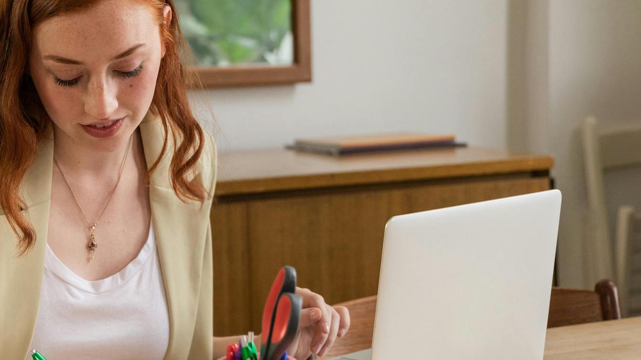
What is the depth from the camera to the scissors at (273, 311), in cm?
124.9
